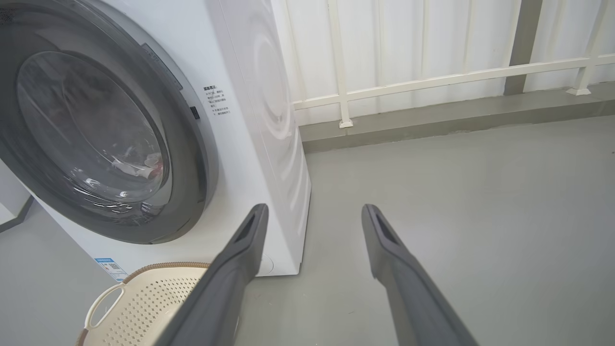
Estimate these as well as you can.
Using depth, how far is pixel 193,253 from pixel 253,318? Reply in plain English.
Straight-line distance, pixel 193,253 to pixel 253,318: 23 cm.
Using depth, how far is pixel 236,40 from pixel 334,21? Reply in plain English.
Straight-line distance, pixel 236,40 to pixel 334,21: 89 cm.
Using depth, how far is pixel 425,111 from pixel 255,55? Reply in plain English.
Straight-line distance, pixel 425,111 to pixel 255,55: 115 cm.
Quick one: depth of pixel 276,81? Reply in plain English.
The distance between the lens and pixel 276,81 is 61 cm.
